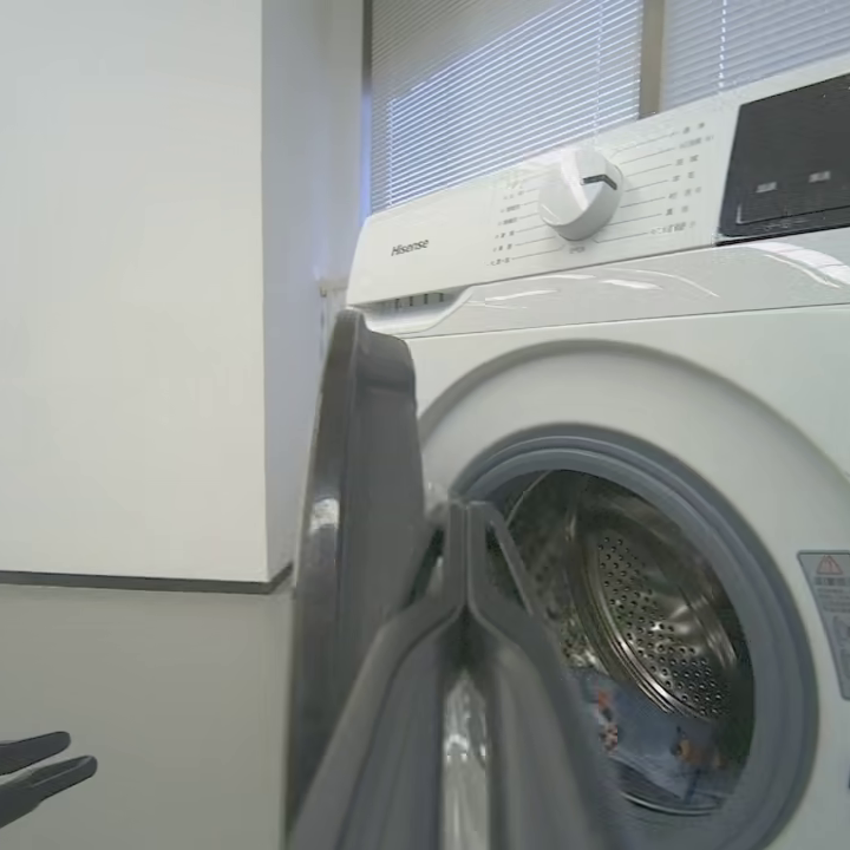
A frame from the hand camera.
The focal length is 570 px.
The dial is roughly 0.046 m across.
